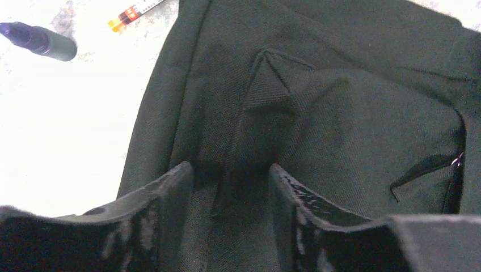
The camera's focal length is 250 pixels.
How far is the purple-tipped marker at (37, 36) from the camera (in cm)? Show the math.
True size: about 2.0 cm
Endpoints: (33, 53), (41, 27)
Size in the image = sqrt((41 - 33)^2 + (53 - 27)^2) = 27 px
Distance = focal length * true size / size in the image = 250 * 2.0 / 27 = 18.5 cm
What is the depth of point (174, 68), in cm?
16.2
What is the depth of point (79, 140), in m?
0.220
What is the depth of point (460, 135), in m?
0.192
